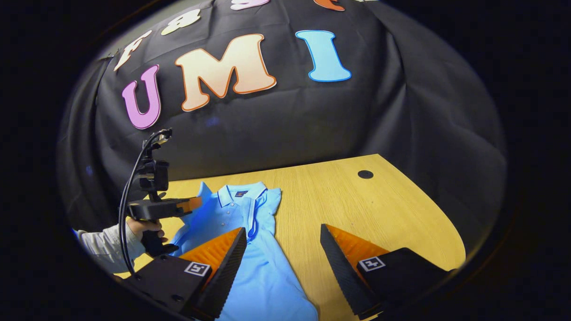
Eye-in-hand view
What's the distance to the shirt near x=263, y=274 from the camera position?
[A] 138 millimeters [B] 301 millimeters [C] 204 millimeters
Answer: [C] 204 millimeters
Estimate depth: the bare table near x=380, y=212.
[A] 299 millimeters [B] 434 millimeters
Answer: [A] 299 millimeters
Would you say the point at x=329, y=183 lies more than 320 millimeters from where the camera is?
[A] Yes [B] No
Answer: [A] Yes
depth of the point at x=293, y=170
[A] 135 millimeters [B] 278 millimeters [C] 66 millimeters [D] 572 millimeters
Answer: [D] 572 millimeters
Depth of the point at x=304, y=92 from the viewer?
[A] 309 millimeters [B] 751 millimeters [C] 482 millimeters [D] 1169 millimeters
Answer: [C] 482 millimeters
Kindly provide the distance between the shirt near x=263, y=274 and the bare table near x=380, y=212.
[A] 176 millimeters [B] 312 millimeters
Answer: [B] 312 millimeters
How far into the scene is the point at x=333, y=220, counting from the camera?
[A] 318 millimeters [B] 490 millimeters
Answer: [A] 318 millimeters
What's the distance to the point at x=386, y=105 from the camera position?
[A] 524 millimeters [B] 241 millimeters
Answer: [A] 524 millimeters
